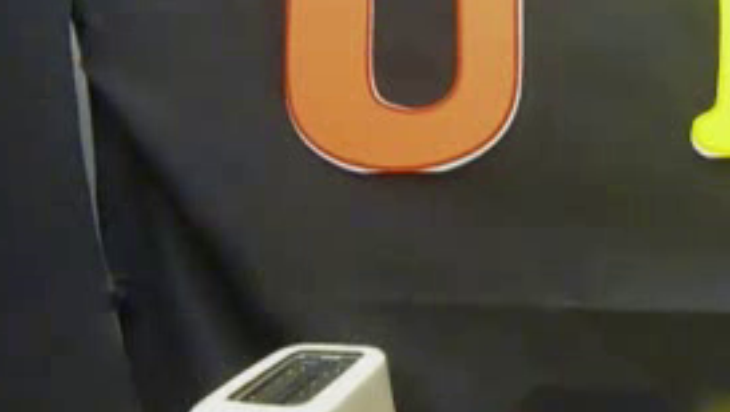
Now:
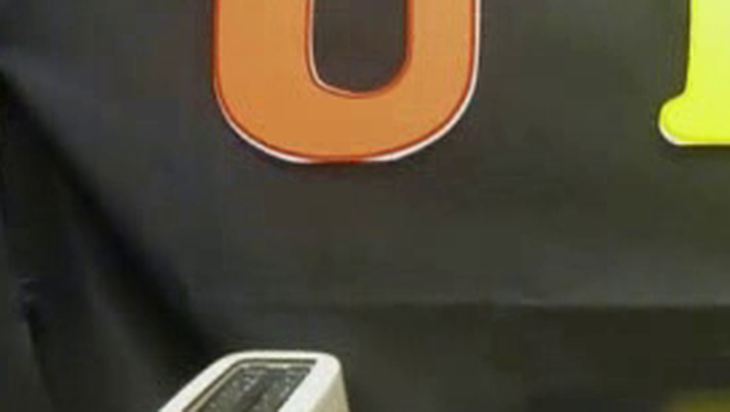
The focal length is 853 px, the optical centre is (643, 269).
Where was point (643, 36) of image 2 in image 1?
[676, 52]
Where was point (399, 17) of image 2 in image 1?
[450, 38]
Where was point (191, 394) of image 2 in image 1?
[245, 379]
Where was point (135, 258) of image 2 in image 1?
[217, 257]
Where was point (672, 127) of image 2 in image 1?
[704, 139]
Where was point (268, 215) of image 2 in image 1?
[336, 220]
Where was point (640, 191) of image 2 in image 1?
[678, 201]
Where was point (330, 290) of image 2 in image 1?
[390, 289]
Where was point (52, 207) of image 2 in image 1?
[142, 210]
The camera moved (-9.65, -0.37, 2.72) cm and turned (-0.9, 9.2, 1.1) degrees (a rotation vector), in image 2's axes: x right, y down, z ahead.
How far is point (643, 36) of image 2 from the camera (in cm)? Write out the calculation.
Same point in image 1: (676, 52)
Lens distortion: too large to triangulate
Estimated depth ≈ 72.3 cm
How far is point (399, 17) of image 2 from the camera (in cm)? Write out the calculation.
Same point in image 1: (450, 38)
Lens distortion: too large to triangulate
Estimated depth ≈ 71.4 cm
